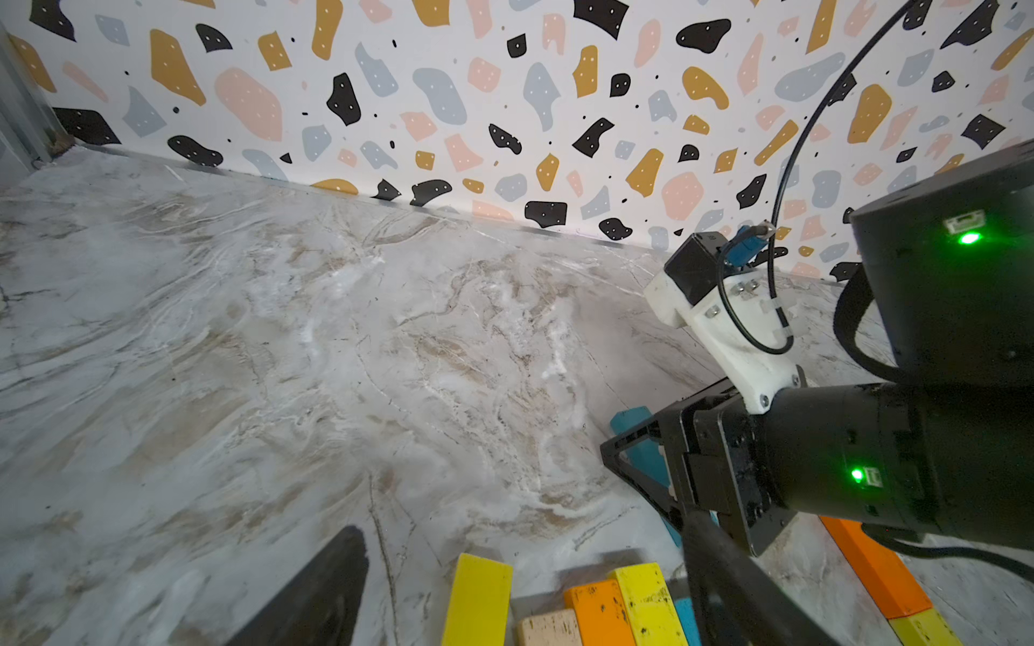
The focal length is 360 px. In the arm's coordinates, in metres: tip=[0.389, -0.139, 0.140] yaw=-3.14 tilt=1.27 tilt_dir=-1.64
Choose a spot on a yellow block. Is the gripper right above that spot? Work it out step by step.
Yellow block: pixel (479, 602)
Spot straight below the gripper: (456, 624)
Offset right in the picture ~ 0.011 m
Offset up in the picture ~ 0.009 m
Picture right, in the arm's axes = (cos(yaw), sin(yaw)) = (cos(-3.14), sin(-3.14)) = (-1.000, -0.002)
Picture up, in the arm's axes = (-sin(yaw), cos(yaw)) = (0.002, -1.000)
Move = offset right * picture right + offset up * picture up = 0.011 * (-1.000, -0.002) + 0.009 * (0.002, -1.000) = (-0.011, -0.009) m
New position = tip + move = (0.389, -0.139) + (-0.011, -0.009) = (0.378, -0.148) m
Length of the move = sqrt((-0.011)**2 + (-0.009)**2) = 0.014 m
Lined up (within 0.02 m)? 0.014 < 0.02, so yes
